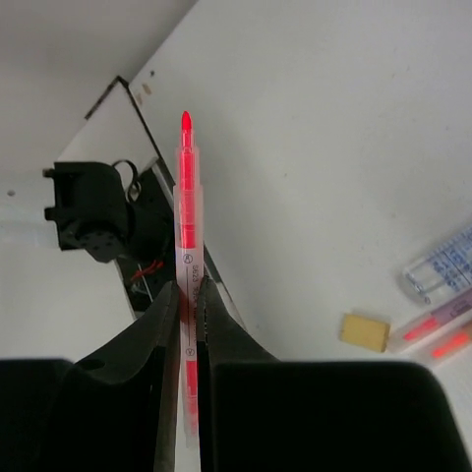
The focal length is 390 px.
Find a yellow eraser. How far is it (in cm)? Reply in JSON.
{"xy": [366, 330], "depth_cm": 29.8}
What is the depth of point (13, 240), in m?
0.365
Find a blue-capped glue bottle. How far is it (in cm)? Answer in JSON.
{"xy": [465, 256], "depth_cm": 25.7}
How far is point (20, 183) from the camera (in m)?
0.349
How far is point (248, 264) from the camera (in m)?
0.392
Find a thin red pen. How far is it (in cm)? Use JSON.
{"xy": [187, 198], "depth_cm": 13.5}
